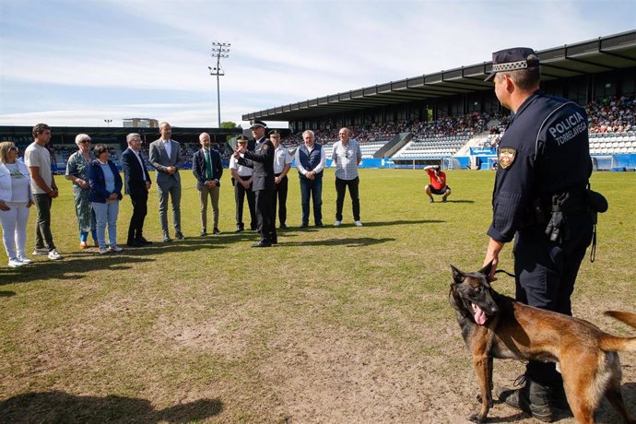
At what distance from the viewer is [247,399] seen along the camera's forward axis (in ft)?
9.23

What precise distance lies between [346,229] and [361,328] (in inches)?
206

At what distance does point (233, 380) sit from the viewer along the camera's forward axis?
3.06 metres

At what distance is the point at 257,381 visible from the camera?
3047 mm

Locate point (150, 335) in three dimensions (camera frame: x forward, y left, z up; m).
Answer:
(3.88, 1.56, -1.14)

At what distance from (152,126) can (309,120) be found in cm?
2585

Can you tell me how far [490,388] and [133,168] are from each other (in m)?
7.16

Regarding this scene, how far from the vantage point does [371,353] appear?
3426 mm

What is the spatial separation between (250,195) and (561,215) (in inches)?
298

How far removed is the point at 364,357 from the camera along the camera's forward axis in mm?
3371

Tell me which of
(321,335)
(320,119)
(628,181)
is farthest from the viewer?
(320,119)

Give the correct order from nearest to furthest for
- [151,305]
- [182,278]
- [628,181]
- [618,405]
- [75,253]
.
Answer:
[618,405] → [151,305] → [182,278] → [75,253] → [628,181]

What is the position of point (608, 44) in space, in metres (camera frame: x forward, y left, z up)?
(27.88, -19.46, 11.20)

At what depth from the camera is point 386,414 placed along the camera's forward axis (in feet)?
8.64

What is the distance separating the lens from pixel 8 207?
6.04 m

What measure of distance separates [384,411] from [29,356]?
2.97 metres

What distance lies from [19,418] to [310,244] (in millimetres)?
5284

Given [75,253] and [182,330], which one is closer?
[182,330]

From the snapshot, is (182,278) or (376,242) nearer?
(182,278)

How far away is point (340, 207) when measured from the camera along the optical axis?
948cm

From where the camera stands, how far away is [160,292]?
508 centimetres

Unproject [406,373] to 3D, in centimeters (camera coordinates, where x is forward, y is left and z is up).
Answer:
(310, -65, -120)

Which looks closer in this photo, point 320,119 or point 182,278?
point 182,278
